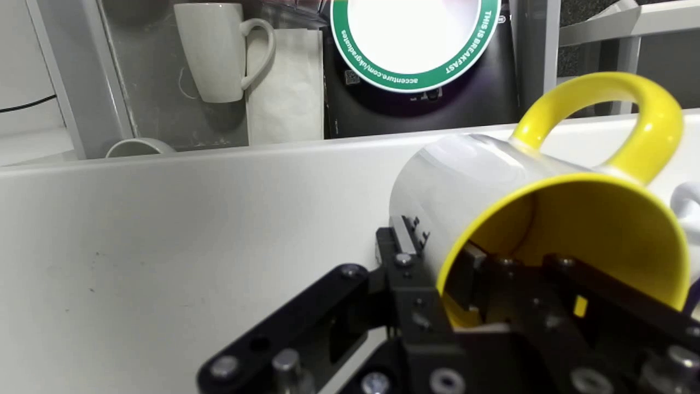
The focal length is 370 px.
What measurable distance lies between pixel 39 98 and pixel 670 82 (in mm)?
1385

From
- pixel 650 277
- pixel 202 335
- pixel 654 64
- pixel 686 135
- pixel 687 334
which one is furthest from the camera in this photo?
pixel 654 64

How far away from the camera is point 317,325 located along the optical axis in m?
0.099

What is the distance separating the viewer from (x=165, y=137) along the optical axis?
504 mm

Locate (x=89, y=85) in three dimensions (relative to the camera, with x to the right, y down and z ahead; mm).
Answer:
(-312, -137, 459)

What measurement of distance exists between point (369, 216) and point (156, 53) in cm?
37.0

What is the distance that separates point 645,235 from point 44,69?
1.409m

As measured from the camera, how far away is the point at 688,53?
1.212ft

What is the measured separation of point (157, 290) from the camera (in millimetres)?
339

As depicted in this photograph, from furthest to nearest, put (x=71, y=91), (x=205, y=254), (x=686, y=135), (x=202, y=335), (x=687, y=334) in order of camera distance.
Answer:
(x=71, y=91) → (x=202, y=335) → (x=205, y=254) → (x=686, y=135) → (x=687, y=334)

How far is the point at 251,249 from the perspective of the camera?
31.3 cm

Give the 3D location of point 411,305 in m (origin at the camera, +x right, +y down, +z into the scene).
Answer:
(0.017, 0.028, 0.096)

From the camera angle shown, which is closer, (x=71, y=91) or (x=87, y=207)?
(x=87, y=207)

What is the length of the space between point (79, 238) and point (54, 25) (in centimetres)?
26.2

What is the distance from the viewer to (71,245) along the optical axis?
336 mm

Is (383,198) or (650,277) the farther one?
(383,198)

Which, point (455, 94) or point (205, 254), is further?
point (455, 94)

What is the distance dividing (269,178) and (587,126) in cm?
23.0

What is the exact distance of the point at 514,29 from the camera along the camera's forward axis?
40.6cm

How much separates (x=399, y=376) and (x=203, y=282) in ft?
0.947

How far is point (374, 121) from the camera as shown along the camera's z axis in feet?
1.409

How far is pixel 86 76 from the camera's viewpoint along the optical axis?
1.496ft

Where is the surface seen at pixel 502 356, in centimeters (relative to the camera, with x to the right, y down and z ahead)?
(3.6, 3.6, 8.4)
